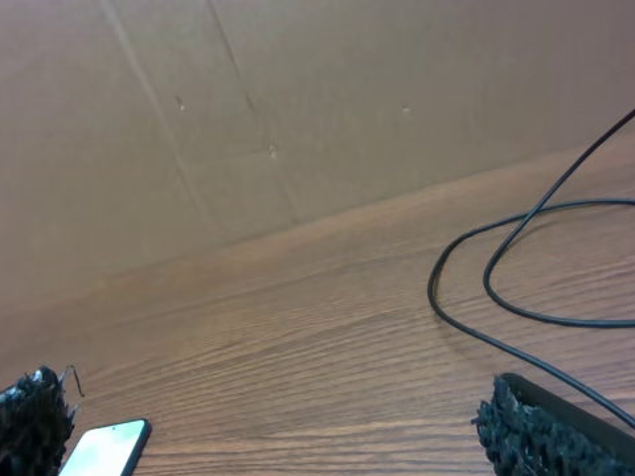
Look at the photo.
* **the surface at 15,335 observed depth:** 26.6 in
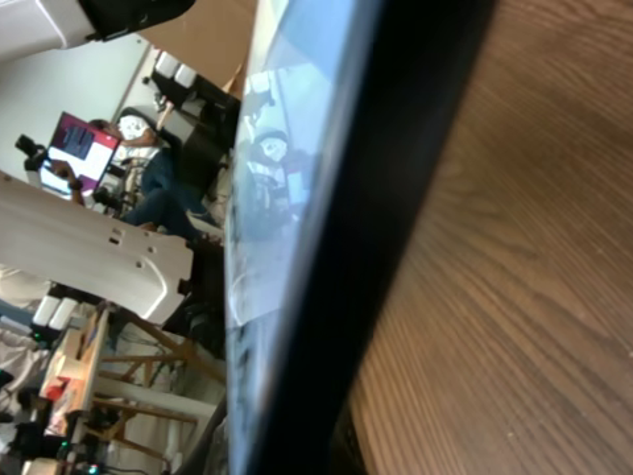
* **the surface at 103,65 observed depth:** 137.7 in
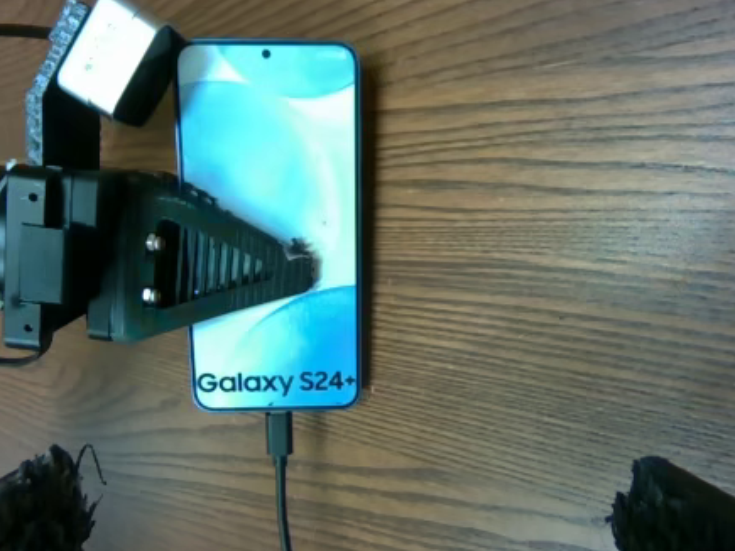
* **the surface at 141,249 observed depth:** 8.2 in
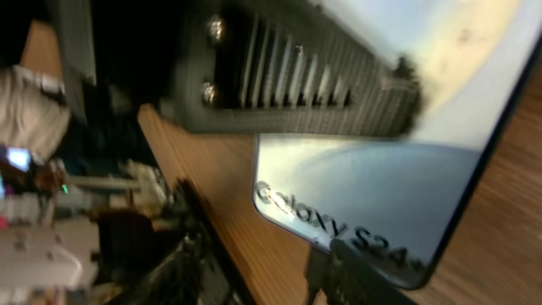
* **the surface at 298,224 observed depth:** 4.4 in
